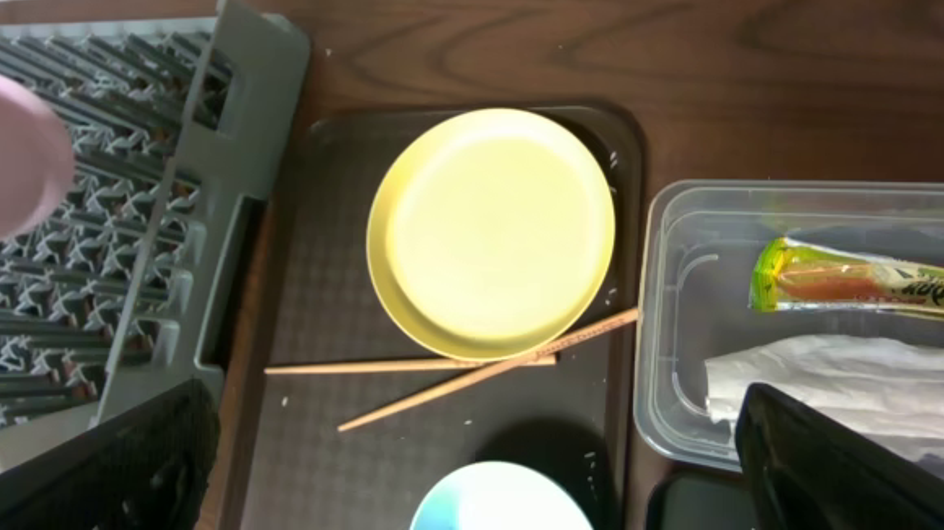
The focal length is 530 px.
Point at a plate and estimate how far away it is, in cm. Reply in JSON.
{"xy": [492, 228], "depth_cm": 39.6}
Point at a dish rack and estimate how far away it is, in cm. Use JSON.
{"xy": [90, 299], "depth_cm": 50.8}
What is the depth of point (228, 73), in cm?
43.3
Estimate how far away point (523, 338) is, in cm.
36.7
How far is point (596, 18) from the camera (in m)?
0.41
